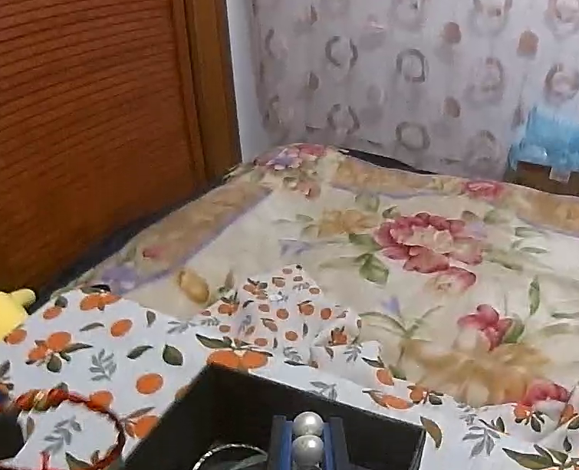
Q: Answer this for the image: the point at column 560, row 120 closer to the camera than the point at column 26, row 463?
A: No
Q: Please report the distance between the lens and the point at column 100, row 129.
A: About 1.05 m from the camera.
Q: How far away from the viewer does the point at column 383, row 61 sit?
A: About 1.94 m.
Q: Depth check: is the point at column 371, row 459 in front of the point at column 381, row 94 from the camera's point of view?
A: Yes
